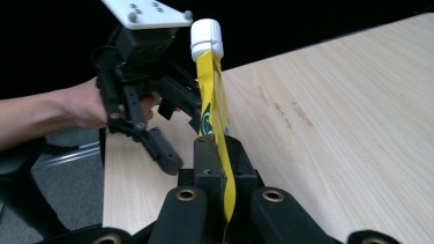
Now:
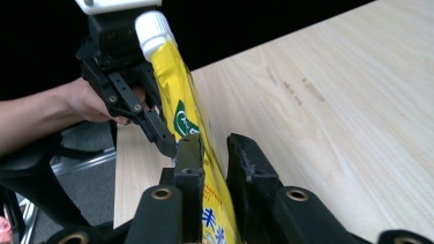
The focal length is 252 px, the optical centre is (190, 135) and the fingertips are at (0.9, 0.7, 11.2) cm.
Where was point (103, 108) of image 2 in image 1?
[104, 117]
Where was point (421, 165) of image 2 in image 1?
[396, 196]
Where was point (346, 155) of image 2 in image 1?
[331, 181]
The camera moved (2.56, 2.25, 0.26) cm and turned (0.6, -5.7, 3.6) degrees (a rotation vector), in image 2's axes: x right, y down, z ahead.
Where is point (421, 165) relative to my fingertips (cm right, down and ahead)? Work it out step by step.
In image 1: (396, 196)
Lens distortion: small
With the camera's turn undone = (396, 196) rotated by (-0.6, 5.7, -3.6) degrees = (446, 190)
Disparity in x = 446 − 421 = 25 px
Pixels from centre = 446 − 190 = 256 px
Depth = (focal length × move right − pixels from centre × move ahead) / disparity = (252 × 2.56 − 256 × 0.26) / 25 = (645.12 − 66.56) / 25 = 578.56 / 25 = 23.1 cm
Right of the camera ≈ 21.5 cm
Down from the camera ≈ 2.9 cm
From the fingertips = (right, down, depth) − fingertips = (21.5, 2.9, 23.1) − (0.9, 0.7, 11.2) = (20.6, 2.2, 11.9) cm
Would closing now pinch that exact spot? no
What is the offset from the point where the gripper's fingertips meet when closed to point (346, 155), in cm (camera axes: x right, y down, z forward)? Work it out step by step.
In image 1: (331, 181)
Lens distortion: small
With the camera's turn undone = (331, 181) rotated by (-0.6, 5.7, -3.6) degrees = (369, 176)
Disparity in x = 369 − 346 = 23 px
Pixels from centre = 369 − 190 = 179 px
Depth = (focal length × move right − pixels from centre × move ahead) / disparity = (252 × 2.56 − 179 × 0.26) / 23 = (645.12 − 46.54) / 23 = 598.58 / 23 = 26.0 cm
Right of the camera ≈ 16.3 cm
Down from the camera ≈ 2.1 cm
From the fingertips = (right, down, depth) − fingertips = (16.3, 2.1, 26.0) − (0.9, 0.7, 11.2) = (15.4, 1.4, 14.8) cm
Would closing now pinch that exact spot? no
